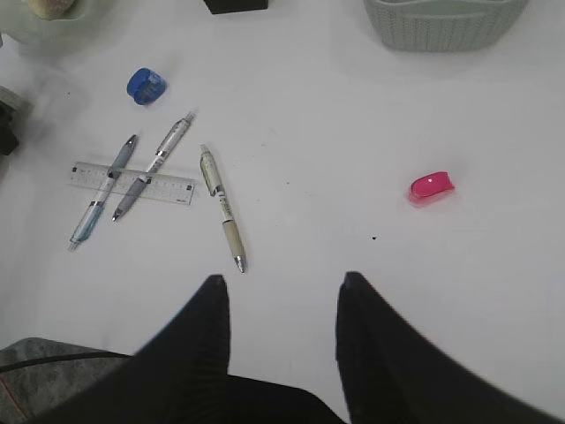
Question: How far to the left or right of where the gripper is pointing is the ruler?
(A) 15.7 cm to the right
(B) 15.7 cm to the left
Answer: (B)

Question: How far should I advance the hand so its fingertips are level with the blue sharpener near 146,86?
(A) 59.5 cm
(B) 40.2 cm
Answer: (B)

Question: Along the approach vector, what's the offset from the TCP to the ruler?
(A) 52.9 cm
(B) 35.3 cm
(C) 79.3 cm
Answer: (B)

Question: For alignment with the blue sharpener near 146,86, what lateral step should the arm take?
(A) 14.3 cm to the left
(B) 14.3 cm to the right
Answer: (A)

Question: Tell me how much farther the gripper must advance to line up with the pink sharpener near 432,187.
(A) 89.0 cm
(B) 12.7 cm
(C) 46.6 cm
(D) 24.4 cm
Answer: (D)

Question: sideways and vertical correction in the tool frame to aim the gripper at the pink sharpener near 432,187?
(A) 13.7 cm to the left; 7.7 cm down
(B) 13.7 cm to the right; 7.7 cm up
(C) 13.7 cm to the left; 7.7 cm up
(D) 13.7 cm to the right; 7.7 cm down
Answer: (D)

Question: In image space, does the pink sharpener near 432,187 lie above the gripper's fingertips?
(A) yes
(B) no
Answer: (A)

